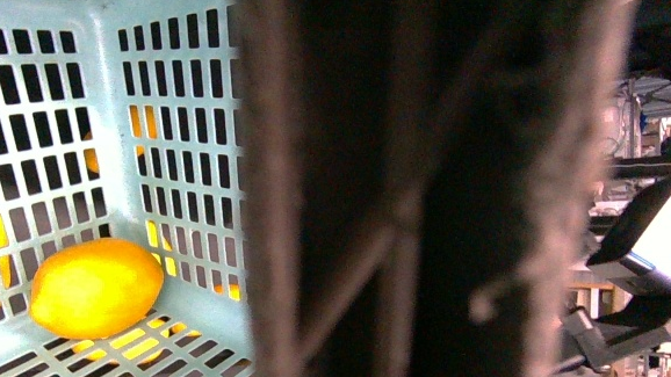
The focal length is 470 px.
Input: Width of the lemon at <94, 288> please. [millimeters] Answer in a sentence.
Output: The estimated width of the lemon at <94, 288> is 85 millimeters.
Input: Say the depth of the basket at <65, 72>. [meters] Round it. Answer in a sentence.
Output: The estimated depth of the basket at <65, 72> from the camera is 0.29 meters.
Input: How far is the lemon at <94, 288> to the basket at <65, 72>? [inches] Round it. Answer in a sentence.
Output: Taking depth into account, the lemon at <94, 288> and the basket at <65, 72> are 5 inches apart.
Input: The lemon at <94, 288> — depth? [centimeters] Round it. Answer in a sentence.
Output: In this image, the depth of the lemon at <94, 288> is roughly 29 centimeters.
